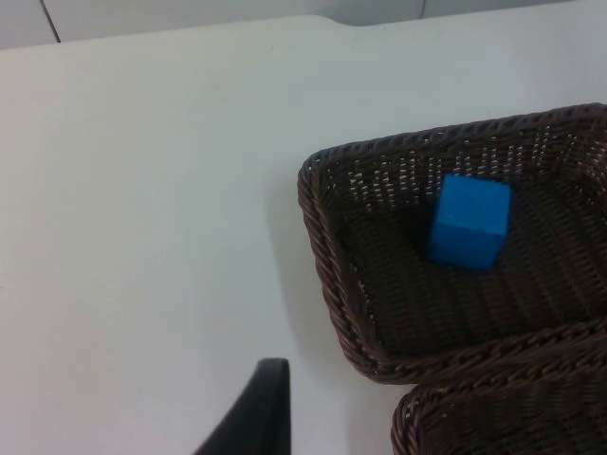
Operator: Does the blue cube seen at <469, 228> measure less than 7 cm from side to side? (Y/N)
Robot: Y
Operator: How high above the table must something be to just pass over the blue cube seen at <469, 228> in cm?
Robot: 7.0 cm
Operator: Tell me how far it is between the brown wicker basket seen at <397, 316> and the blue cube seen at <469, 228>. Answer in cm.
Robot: 8.4 cm
